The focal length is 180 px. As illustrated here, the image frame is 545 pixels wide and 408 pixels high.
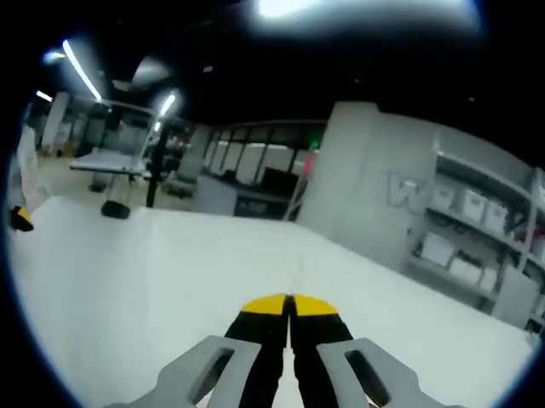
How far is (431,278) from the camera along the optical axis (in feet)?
4.98

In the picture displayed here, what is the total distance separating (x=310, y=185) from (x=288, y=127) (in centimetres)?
181.2

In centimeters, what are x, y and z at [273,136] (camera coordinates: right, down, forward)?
(-25.1, -180.5, 402.6)

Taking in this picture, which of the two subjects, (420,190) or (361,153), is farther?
(361,153)

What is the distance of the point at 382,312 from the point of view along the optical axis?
0.33 metres

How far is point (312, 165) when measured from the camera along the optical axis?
2.95 meters

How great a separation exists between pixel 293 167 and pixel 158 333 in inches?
147.95

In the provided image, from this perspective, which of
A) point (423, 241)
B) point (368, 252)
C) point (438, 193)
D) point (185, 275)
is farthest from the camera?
point (423, 241)

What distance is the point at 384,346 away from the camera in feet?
0.70

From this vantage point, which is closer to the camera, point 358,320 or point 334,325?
point 334,325

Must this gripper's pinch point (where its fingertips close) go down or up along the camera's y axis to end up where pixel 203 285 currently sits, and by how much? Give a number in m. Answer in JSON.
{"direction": "down", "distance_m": 0.070}

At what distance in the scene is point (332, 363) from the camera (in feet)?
0.14

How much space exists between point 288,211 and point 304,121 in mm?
2116

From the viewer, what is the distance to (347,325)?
27.1 cm

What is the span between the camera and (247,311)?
0.262ft

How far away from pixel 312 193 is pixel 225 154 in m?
3.14

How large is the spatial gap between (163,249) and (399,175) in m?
2.82

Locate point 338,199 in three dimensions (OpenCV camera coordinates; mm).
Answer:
(829, -194, 2671)

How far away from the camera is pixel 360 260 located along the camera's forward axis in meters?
0.71

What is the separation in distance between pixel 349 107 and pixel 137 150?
4.70m

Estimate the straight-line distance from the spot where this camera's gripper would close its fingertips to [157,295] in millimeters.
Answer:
217

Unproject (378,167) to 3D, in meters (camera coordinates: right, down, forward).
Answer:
(1.441, -0.677, 2.435)

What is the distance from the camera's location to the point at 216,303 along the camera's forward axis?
23.7cm

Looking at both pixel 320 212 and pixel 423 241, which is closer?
pixel 423 241

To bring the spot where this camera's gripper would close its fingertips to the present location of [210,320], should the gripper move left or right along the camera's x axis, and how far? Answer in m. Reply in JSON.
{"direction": "left", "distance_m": 0.112}

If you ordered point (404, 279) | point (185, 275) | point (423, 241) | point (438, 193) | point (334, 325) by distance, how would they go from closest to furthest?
point (334, 325) → point (185, 275) → point (404, 279) → point (438, 193) → point (423, 241)

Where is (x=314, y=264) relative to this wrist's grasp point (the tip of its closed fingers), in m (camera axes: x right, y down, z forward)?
(0.081, 0.106, 0.402)
